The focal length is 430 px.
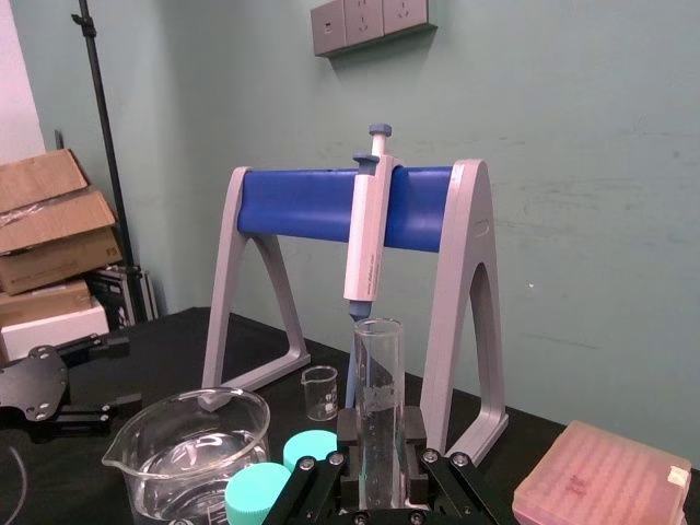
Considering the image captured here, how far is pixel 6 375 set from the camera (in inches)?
13.58

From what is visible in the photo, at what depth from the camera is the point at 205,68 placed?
1176 mm

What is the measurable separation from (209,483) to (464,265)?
220 mm

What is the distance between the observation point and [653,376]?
62.8cm

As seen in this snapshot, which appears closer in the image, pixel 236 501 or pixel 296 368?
pixel 236 501

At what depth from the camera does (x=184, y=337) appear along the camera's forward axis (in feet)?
2.40

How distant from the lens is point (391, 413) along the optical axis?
0.495ft

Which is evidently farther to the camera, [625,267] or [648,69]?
[625,267]

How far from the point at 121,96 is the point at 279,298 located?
1380 mm

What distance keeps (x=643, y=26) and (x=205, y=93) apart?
40.99 inches

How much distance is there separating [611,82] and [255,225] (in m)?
0.52

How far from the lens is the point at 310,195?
1.398 feet

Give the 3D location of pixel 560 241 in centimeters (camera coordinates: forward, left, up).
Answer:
(67.3, -32.4, 4.5)

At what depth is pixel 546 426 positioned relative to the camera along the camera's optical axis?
1.459ft

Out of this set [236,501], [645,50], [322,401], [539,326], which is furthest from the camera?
[539,326]

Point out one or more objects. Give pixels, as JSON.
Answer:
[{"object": "glass", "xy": [376, 383]}]

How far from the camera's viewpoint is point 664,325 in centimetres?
60.6

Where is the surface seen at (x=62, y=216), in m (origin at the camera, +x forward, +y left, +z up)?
(1.592, 1.086, 0.200)
